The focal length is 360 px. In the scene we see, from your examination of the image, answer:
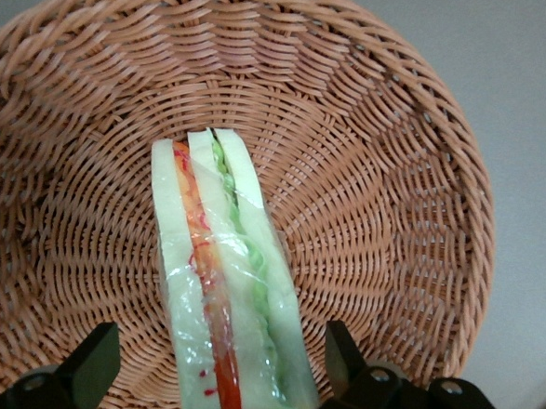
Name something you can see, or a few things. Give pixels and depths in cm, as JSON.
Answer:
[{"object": "basket", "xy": [390, 164], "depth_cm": 21.4}, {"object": "sandwich", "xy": [223, 296], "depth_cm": 14.8}]

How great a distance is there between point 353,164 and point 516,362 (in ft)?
0.685

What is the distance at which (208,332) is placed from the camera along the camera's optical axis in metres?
0.147

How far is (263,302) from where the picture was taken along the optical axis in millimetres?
150

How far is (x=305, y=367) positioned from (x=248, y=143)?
0.121m

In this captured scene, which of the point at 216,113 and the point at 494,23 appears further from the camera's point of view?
the point at 494,23

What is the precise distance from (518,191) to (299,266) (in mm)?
161

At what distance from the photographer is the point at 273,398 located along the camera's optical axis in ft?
0.483

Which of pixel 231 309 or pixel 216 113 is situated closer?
pixel 231 309

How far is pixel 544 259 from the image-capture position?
0.853 feet

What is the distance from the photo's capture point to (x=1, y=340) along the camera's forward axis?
0.625ft

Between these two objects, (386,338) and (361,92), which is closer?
(361,92)

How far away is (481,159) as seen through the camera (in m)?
0.183

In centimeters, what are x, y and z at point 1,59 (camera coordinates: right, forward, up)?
(-11.3, 14.9, 6.0)

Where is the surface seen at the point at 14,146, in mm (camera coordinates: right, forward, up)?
(-127, 175, 29)

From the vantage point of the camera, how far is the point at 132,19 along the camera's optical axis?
15.7cm

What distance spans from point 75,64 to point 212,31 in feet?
0.215

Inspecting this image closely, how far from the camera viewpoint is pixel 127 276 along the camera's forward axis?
21.4 cm
